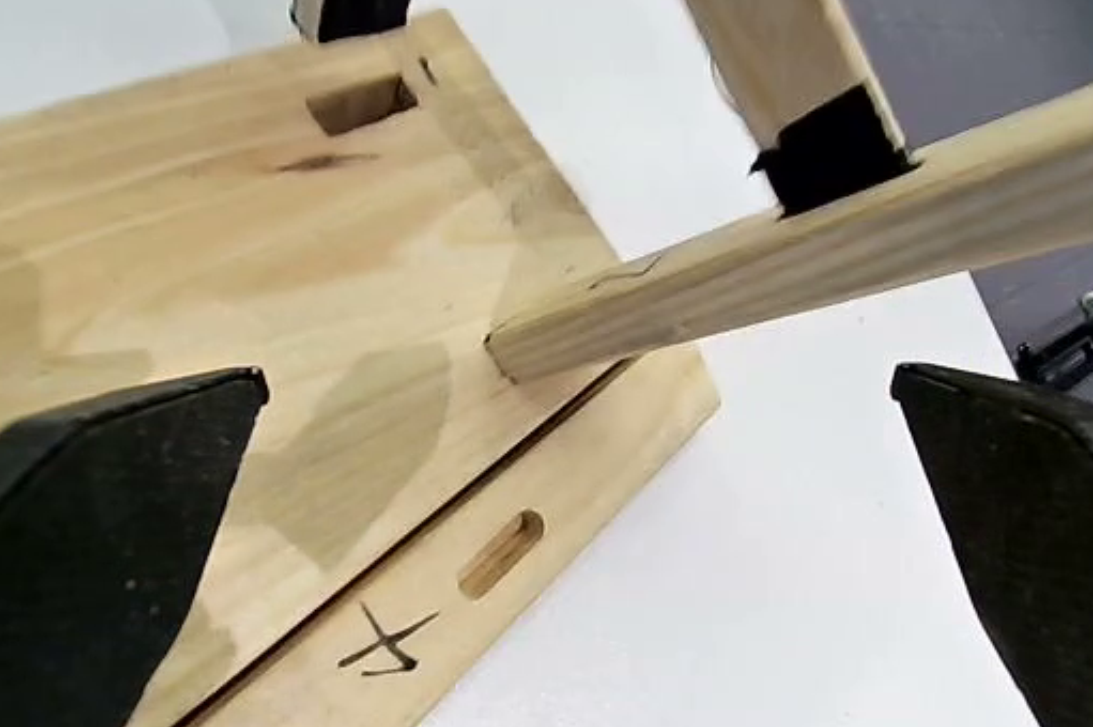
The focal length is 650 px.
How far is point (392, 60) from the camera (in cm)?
21.8
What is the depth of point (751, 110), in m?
0.138
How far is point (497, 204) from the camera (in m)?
0.223
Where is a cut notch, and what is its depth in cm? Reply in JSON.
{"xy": [353, 107], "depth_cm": 21.0}
